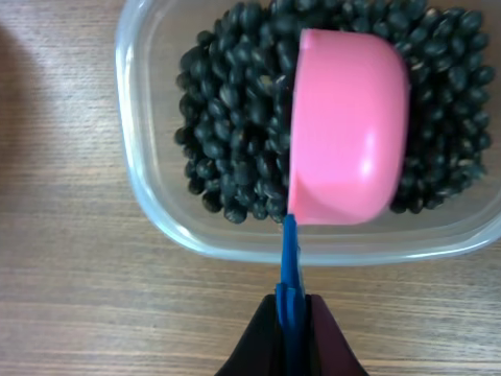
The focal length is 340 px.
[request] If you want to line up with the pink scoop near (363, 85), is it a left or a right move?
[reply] Hmm, right.
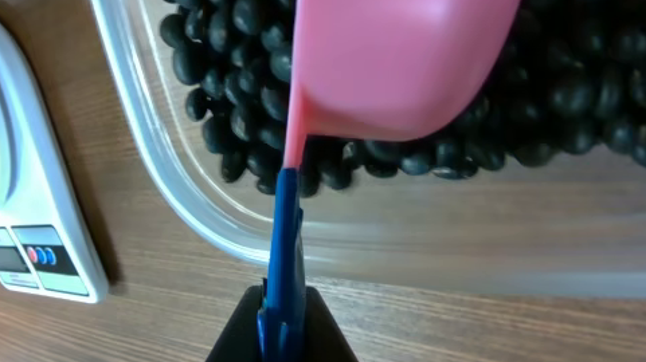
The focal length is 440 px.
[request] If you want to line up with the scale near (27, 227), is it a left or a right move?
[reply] Hmm, left.
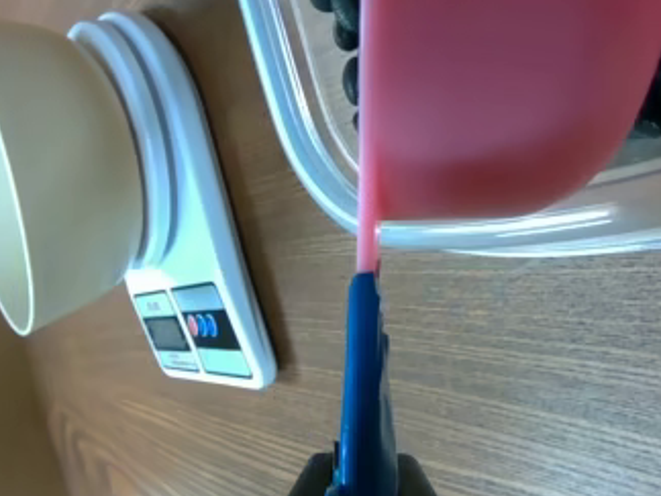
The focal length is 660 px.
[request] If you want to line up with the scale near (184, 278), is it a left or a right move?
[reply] Hmm, left.
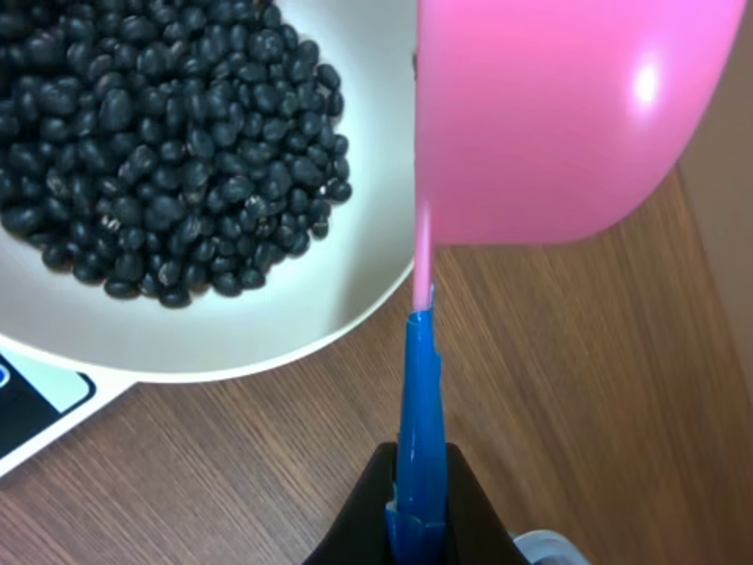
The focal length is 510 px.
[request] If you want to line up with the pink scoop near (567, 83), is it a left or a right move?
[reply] Hmm, right.
